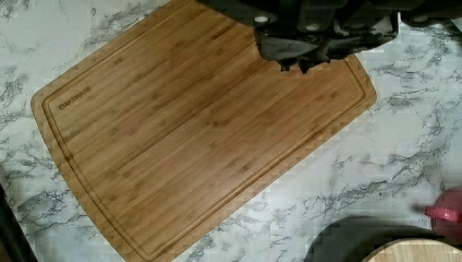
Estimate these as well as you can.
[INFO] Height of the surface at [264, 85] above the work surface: 16 mm
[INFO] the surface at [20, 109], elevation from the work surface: 0 mm
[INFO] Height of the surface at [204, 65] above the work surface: 16 mm
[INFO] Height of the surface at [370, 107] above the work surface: 0 mm
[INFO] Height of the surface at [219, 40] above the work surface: 17 mm
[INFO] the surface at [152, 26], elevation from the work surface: 16 mm
